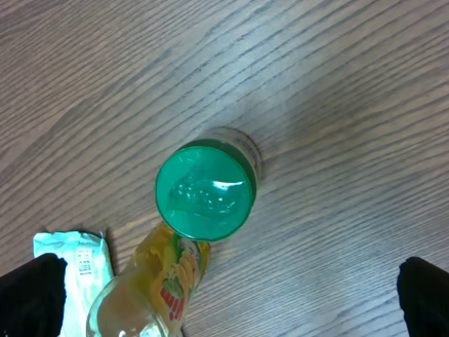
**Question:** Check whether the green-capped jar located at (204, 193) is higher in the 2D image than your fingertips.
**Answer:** Yep

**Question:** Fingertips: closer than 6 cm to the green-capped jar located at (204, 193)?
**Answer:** Nope

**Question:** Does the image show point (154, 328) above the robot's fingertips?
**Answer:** Nope

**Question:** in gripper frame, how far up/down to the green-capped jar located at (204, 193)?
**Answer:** Down: 4.2 cm

